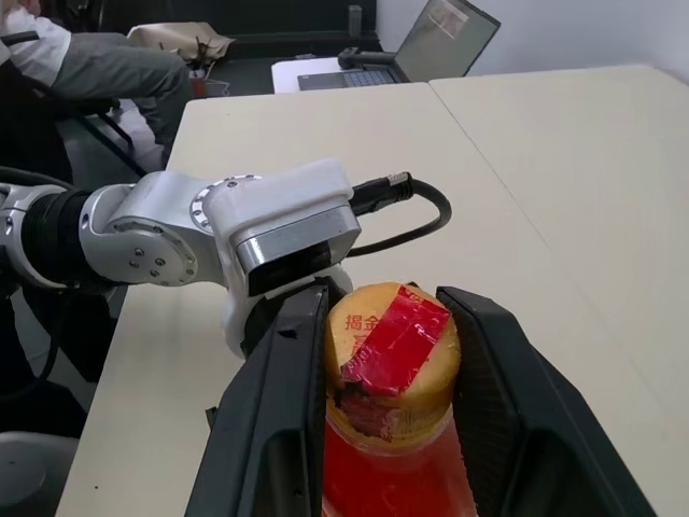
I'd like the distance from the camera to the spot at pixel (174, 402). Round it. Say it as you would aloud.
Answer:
thirty centimetres
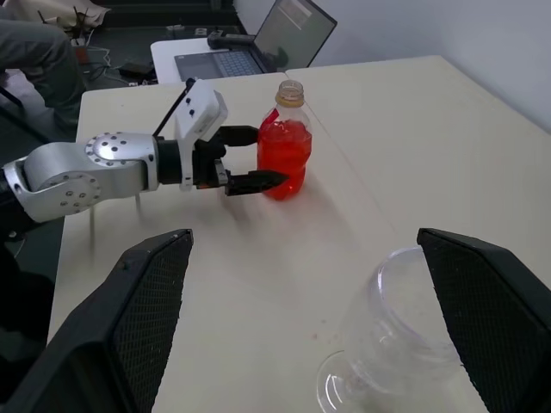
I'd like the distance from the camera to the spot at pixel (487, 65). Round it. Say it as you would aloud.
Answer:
sixty-six centimetres
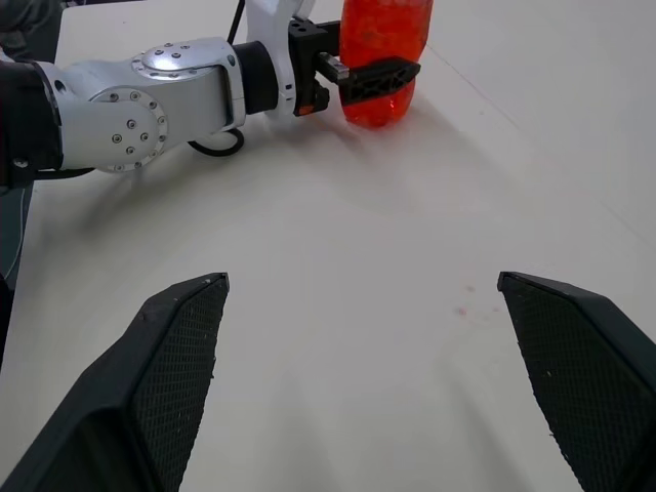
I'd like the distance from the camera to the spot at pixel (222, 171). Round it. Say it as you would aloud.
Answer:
thirty-two centimetres
